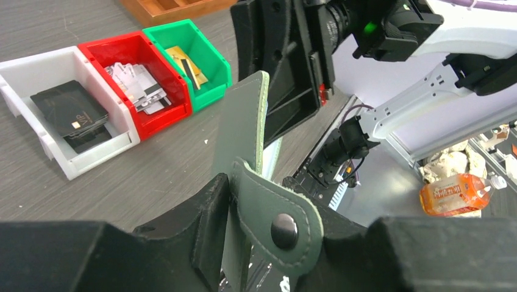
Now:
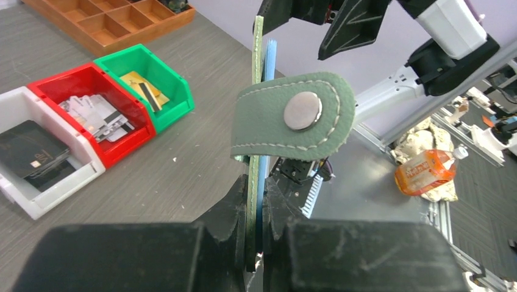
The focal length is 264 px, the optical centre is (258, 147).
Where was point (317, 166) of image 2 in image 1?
[344, 171]
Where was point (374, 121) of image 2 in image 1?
[405, 133]
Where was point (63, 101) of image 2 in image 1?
[108, 66]
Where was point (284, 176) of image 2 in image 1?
[310, 176]
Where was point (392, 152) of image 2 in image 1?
[421, 170]
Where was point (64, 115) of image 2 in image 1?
[109, 81]
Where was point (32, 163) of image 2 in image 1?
[73, 124]
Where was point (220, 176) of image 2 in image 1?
hidden
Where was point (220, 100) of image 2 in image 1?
hidden
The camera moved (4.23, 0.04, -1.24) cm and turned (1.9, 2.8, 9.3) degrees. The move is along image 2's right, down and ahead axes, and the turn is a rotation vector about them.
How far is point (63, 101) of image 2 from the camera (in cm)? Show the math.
Same point in image 1: (108, 66)
Lens distortion: small
With the camera's turn undone = (108, 66) rotated by (-1.9, -2.8, -9.3) degrees = (81, 100)
Parallax in x = 81 − 63 = 18 px
Pixels from centre = 81 − 258 = -177 px
Depth = (focal length × move right − pixels from centre × move ahead) ÷ parallax = (264 × 4.23 − (-177) × (-1.24)) ÷ 18 = (1116.72 − 219.48) ÷ 18 = 897.24 ÷ 18 = 49.8 cm
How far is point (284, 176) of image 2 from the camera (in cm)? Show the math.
Same point in image 1: (310, 176)
Lens distortion: small
With the camera's turn undone = (310, 176) rotated by (-1.9, -2.8, -9.3) degrees = (302, 177)
Parallax in x = 302 − 284 = 18 px
Pixels from centre = 302 − 258 = 44 px
Depth = (focal length × move right − pixels from centre × move ahead) ÷ parallax = (264 × 4.23 − 44 × (-1.24)) ÷ 18 = (1116.72 − (-54.56)) ÷ 18 = 1171.28 ÷ 18 = 65.1 cm
